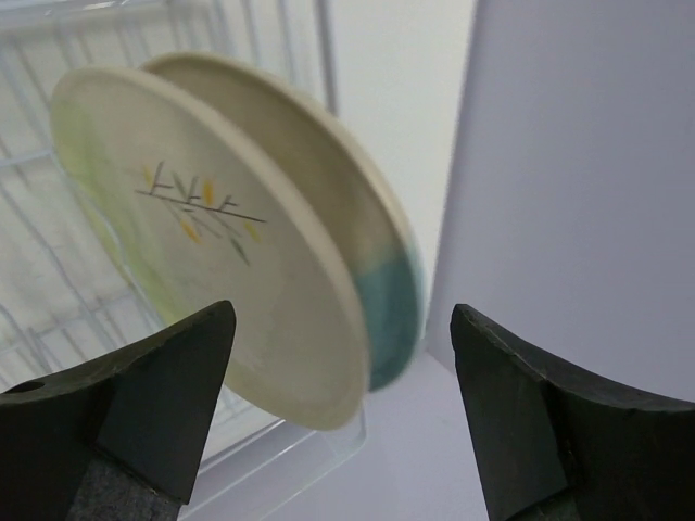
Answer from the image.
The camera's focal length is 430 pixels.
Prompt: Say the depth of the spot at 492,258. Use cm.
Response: About 45.9 centimeters.

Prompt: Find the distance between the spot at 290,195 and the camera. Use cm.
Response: Around 14.9 centimeters.

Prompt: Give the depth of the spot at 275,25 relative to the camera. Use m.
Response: 0.277 meters.

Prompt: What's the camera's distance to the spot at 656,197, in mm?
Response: Depth: 301 millimeters.

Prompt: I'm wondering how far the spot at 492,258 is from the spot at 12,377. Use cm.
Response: Estimated: 42.9 centimeters.

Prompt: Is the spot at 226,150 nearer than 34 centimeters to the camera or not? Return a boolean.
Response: true

